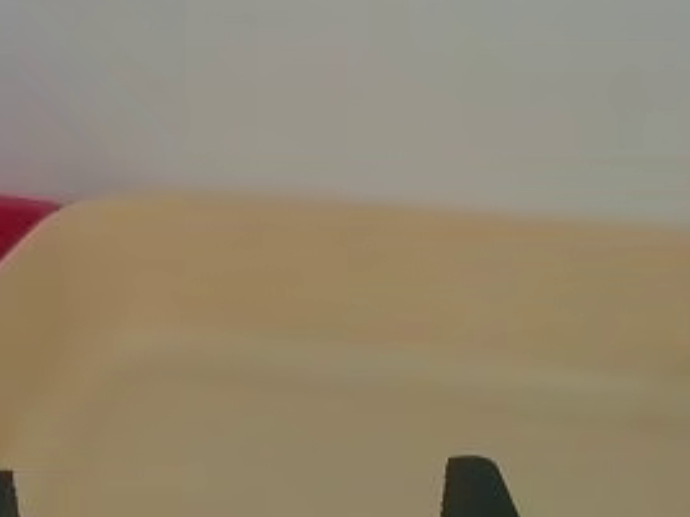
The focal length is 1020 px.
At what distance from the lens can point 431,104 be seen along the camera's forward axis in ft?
1.466

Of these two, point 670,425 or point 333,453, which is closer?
point 333,453

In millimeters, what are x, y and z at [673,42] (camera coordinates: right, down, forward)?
(129, -86, 431)

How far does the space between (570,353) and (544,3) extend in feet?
0.501

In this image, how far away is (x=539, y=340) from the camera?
469mm

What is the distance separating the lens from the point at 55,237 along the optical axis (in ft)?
1.394

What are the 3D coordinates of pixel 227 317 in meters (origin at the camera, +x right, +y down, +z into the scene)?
(-0.056, 0.028, 0.476)

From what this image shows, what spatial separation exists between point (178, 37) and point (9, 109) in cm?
9.0

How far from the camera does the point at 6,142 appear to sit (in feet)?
1.531

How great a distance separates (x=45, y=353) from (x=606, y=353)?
0.806ft

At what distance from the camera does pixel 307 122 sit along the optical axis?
17.88 inches

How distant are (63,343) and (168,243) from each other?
0.067 meters

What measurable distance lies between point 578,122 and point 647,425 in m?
0.132

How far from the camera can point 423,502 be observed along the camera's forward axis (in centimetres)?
39.4

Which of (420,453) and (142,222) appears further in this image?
(142,222)

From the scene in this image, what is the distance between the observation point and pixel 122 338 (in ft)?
1.538

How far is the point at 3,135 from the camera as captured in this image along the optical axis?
466mm

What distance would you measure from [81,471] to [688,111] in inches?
11.31

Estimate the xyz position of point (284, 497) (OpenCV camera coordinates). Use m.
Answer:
(-0.024, 0.092, 0.389)

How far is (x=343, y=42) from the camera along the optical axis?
1.439ft

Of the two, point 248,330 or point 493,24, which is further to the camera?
point 248,330
